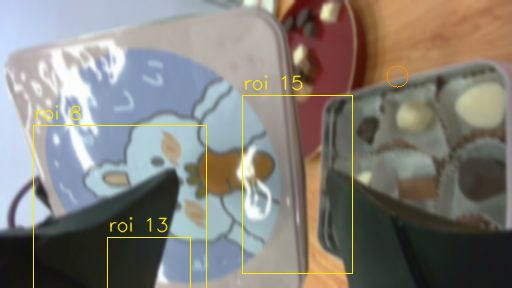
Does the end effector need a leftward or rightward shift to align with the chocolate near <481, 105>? right
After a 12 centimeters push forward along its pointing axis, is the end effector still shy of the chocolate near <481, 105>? no
